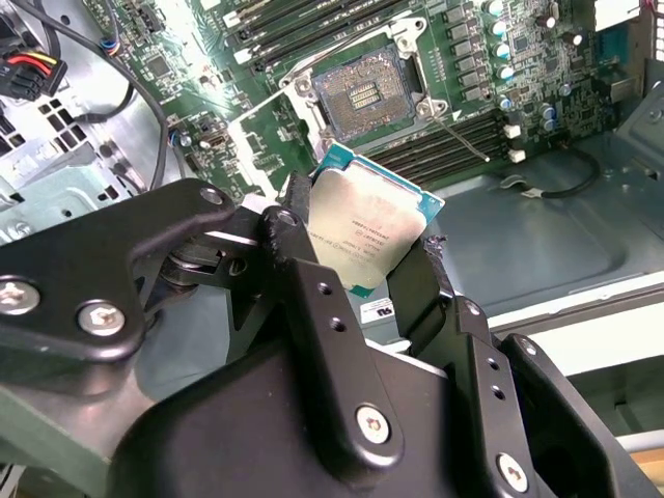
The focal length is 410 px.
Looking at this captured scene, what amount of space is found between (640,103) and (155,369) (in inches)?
14.59

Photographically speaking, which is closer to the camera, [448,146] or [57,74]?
[57,74]

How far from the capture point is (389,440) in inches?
2.41

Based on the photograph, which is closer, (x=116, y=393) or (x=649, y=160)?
(x=116, y=393)

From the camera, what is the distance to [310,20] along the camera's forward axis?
0.840 ft

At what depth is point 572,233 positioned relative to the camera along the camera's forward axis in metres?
0.24

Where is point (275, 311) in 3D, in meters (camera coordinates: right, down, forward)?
(-0.012, 0.014, 0.090)

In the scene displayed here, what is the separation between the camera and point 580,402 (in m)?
0.10

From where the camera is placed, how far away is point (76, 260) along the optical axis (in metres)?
0.07

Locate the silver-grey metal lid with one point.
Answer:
(367, 222)

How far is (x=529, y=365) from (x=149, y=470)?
9.1 centimetres

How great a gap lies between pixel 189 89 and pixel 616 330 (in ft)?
0.97

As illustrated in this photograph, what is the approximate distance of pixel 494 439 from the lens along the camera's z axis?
2.85 inches

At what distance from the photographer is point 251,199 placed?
0.411 ft

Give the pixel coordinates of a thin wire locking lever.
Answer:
(462, 138)

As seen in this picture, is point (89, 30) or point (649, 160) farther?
point (89, 30)

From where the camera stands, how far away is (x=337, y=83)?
0.28 m

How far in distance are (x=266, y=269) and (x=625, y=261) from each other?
0.653 ft

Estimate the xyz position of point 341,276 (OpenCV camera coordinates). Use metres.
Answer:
(0.004, 0.011, 0.159)
